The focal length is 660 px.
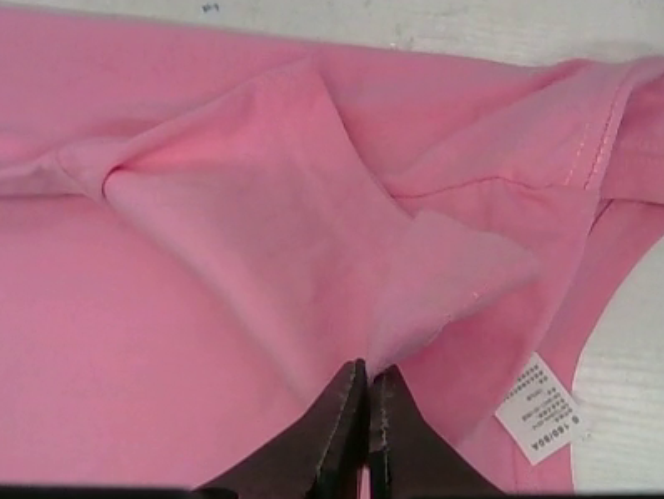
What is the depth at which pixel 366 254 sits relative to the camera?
0.870ft

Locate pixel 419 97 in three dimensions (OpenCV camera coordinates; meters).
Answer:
(0.035, -0.060, 0.264)

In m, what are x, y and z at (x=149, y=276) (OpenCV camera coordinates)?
(-0.080, 0.012, 0.297)

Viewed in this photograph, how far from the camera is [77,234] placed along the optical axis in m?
0.302

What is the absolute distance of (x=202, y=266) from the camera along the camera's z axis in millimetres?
273

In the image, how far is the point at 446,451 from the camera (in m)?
0.092

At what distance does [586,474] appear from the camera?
26.5 centimetres

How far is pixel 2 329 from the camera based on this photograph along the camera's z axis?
1.033 feet

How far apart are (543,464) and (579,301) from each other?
0.071m

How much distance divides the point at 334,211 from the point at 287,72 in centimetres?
5.8

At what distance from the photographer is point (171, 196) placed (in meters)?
0.274

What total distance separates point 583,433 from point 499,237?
9.6 centimetres

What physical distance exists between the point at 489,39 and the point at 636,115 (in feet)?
0.211

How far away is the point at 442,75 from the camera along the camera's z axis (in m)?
0.262

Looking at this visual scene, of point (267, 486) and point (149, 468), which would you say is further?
point (149, 468)

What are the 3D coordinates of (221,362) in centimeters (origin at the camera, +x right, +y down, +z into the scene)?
(-4.9, 5.1, 29.3)

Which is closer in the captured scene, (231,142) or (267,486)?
(267,486)

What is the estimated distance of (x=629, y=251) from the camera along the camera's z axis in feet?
0.833

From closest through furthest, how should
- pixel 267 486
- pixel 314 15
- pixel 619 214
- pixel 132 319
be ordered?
pixel 267 486 → pixel 619 214 → pixel 314 15 → pixel 132 319

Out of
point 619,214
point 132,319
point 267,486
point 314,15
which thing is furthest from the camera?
point 132,319

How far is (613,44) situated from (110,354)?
250 mm

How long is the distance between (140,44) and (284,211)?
9.3 centimetres
